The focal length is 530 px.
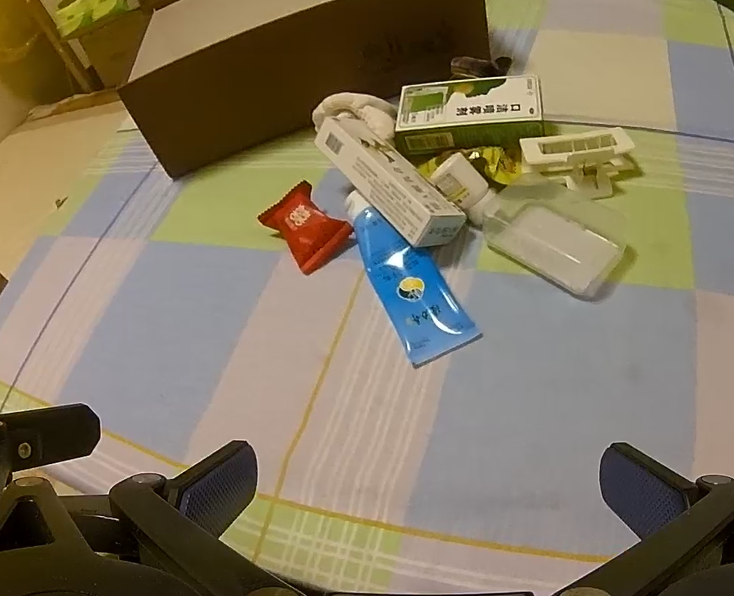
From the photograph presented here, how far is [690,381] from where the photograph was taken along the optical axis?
0.868ft

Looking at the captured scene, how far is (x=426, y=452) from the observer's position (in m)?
0.284

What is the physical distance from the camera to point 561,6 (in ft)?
1.812

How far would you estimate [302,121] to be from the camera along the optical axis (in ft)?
1.640

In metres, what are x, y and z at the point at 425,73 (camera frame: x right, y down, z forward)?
(0.052, -0.218, 0.483)

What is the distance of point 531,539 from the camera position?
24.0cm

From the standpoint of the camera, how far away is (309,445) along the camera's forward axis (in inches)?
11.96

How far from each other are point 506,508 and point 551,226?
0.198 metres

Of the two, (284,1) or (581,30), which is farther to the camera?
(284,1)

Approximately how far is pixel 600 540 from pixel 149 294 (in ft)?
1.227

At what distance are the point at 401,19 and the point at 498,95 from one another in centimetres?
12.3

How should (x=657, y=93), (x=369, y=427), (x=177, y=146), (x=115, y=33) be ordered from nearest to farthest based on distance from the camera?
(x=369, y=427) → (x=657, y=93) → (x=177, y=146) → (x=115, y=33)

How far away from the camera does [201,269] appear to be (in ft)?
1.383

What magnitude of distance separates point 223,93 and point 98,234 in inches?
7.49

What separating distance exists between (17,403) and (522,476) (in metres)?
0.409

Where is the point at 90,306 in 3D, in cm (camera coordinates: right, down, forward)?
(-24.8, 0.6, 43.2)

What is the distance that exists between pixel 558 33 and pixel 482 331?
0.394 metres

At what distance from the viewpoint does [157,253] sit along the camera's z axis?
44.9 cm

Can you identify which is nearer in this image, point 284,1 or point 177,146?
point 177,146

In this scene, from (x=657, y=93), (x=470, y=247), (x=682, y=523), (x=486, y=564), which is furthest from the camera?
(x=657, y=93)

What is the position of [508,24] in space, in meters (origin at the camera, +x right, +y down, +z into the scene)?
(0.155, -0.318, 0.544)

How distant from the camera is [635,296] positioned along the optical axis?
0.308 m

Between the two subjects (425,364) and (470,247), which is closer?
(425,364)
